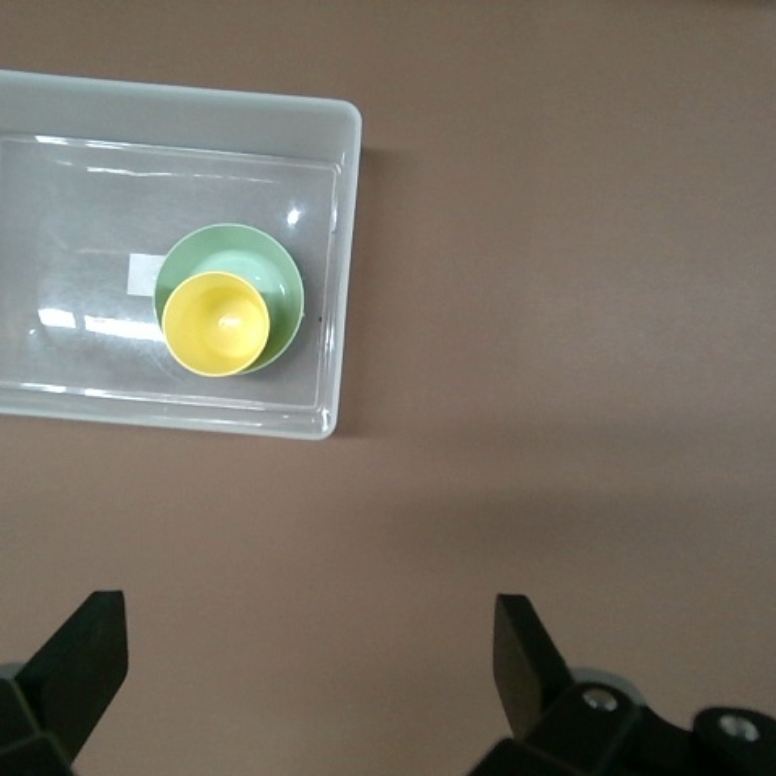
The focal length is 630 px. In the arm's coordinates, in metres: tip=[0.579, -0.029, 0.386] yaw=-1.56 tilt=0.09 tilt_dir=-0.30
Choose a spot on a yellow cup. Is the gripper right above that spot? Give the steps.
Yellow cup: at (217, 314)
Going straight down, the gripper lands at: (326, 466)
Error right in the image: about -0.082 m
Error up in the image: about 0.126 m
Image right, in the arm's axes = (cos(yaw), sin(yaw)) = (cos(-1.56), sin(-1.56)) = (0.011, -1.000)
Image up, in the arm's axes = (-sin(yaw), cos(yaw)) = (1.000, 0.011)
Move = error right * image right + error up * image up = -0.082 * (0.011, -1.000) + 0.126 * (1.000, 0.011) = (0.125, 0.083) m
Target = tip + move = (0.579, -0.029) + (0.125, 0.083) = (0.704, 0.054) m
Length of the move = sqrt(0.125^2 + 0.083^2) = 0.150 m
Lined up (within 0.02 m)? 0.150 >= 0.02, so no
